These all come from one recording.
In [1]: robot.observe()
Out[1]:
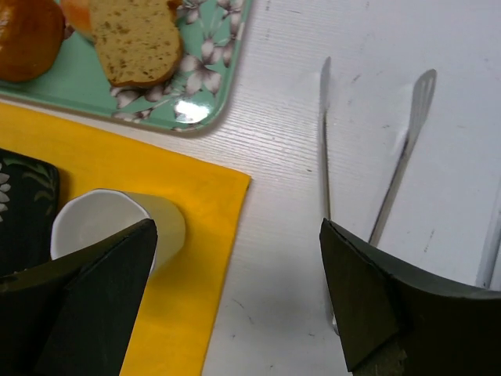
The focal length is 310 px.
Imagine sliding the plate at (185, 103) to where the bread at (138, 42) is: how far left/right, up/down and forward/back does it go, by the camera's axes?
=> 3.9 centimeters to the left, 5.0 centimeters up, 3.7 centimeters back
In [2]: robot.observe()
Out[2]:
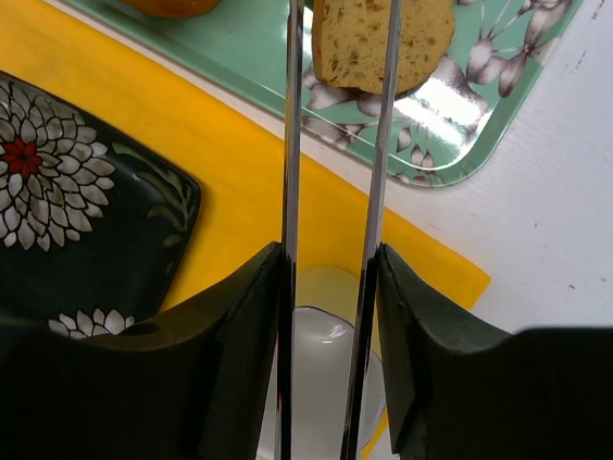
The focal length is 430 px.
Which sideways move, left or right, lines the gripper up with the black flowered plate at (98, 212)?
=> left
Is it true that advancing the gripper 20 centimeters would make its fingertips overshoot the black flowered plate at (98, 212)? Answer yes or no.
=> yes
